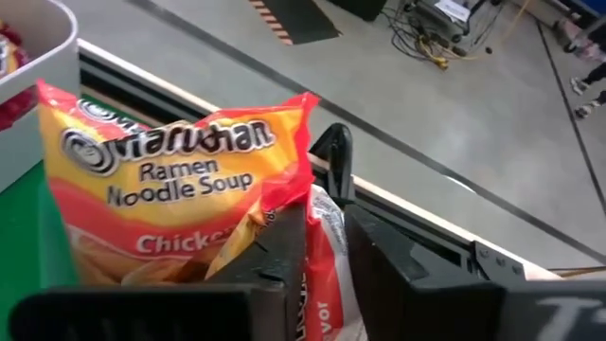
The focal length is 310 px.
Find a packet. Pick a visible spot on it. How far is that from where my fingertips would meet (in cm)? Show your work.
Where the fingertips would meet: at (331, 222), depth ≈ 10.9 cm
Packet: at (156, 188), depth ≈ 8.7 cm
Forward = object depth − fingertip depth = 8.7 − 10.9 = -2.2 cm
Right of the fingertips ≈ -5.1 cm
Down from the fingertips ≈ -1.3 cm
Total distance = √(forward² + right² + down²) = √((-2.2)² + (-5.1)² + (-1.3)²) = 5.7 cm
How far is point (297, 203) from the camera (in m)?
0.10
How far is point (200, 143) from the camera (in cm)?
9.1
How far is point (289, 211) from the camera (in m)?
0.10
